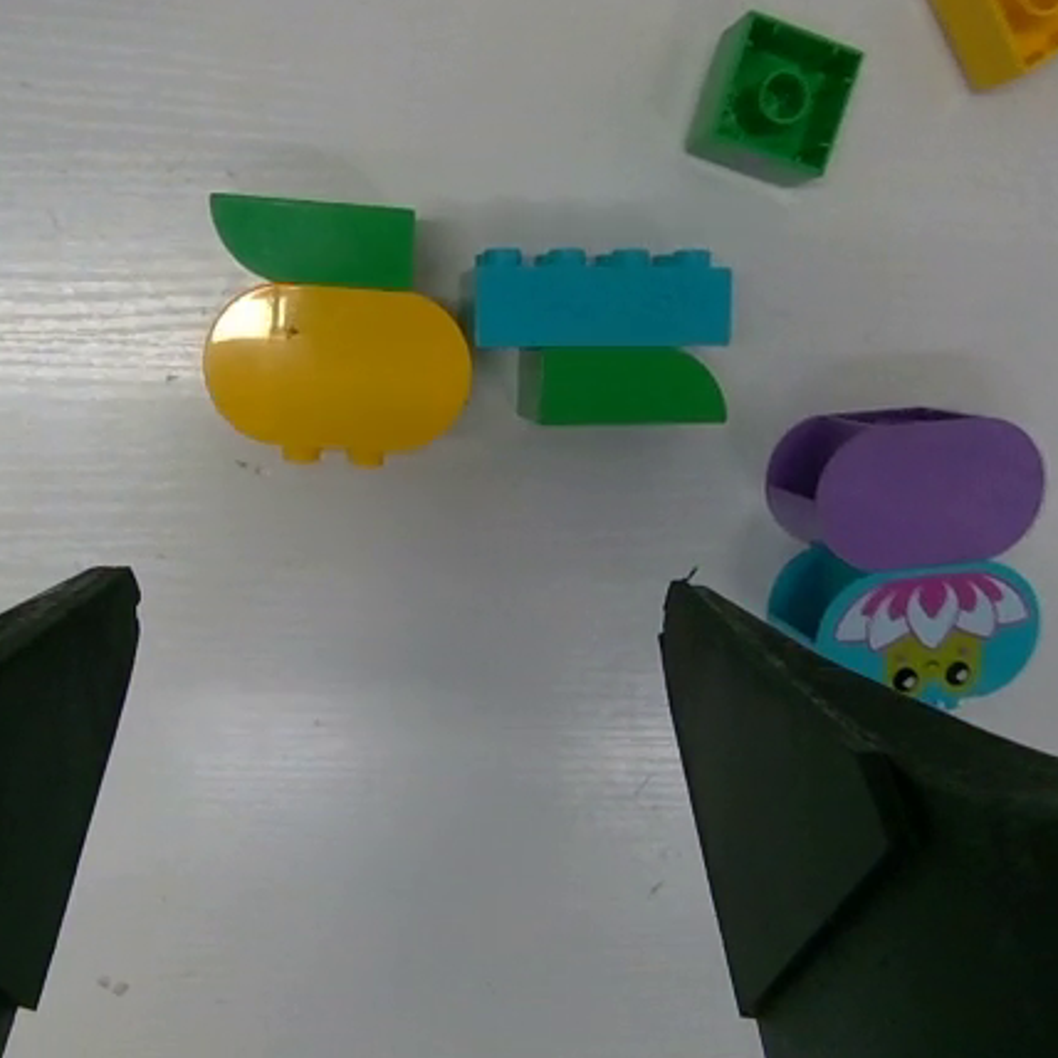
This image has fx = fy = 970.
(1) Exchanging the yellow rounded lego near x=315, y=369 with the green lego near x=782, y=82, does the yellow rounded lego near x=315, y=369 travel toward the image's right or left side?
Solution: Right
(2) In the picture, is moving to the yellow rounded lego near x=315, y=369 from the centre a move away from or towards the right edge?
Solution: Away from
